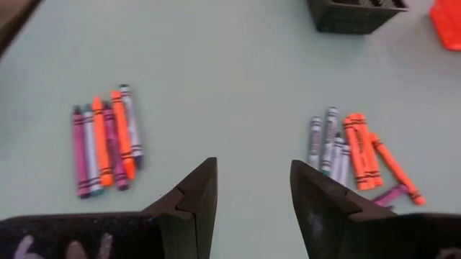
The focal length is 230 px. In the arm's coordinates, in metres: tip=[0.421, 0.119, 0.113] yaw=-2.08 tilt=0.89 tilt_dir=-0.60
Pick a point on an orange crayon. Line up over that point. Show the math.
Orange crayon: pixel (117, 104)
Spot straight below the gripper: (231, 214)
Error right in the image ~ -0.116 m
Error up in the image ~ 0.097 m
Image right, in the arm's axes = (cos(yaw), sin(yaw)) = (cos(-2.08), sin(-2.08)) = (-0.487, -0.873)
Image up, in the arm's axes = (-sin(yaw), cos(yaw)) = (0.873, -0.487)
Move = error right * image right + error up * image up = -0.116 * (-0.487, -0.873) + 0.097 * (0.873, -0.487) = (0.141, 0.054) m
New position = tip + move = (0.421, 0.119) + (0.141, 0.054) = (0.562, 0.173) m
Length of the move = sqrt(0.141**2 + 0.054**2) = 0.151 m
Already lined up (within 0.02 m)? 0.151 >= 0.02, so no
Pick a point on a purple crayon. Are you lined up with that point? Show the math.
Purple crayon: pixel (122, 182)
Spot straight below the gripper: (231, 214)
Error right in the image ~ -0.095 m
Error up in the image ~ 0.021 m
Image right, in the arm's axes = (cos(yaw), sin(yaw)) = (cos(-2.08), sin(-2.08)) = (-0.487, -0.873)
Image up, in the arm's axes = (-sin(yaw), cos(yaw)) = (0.873, -0.487)
Move = error right * image right + error up * image up = -0.095 * (-0.487, -0.873) + 0.021 * (0.873, -0.487) = (0.065, 0.073) m
New position = tip + move = (0.421, 0.119) + (0.065, 0.073) = (0.486, 0.192) m
Length of the move = sqrt(0.065**2 + 0.073**2) = 0.098 m
Lined up (within 0.02 m)? 0.098 >= 0.02, so no
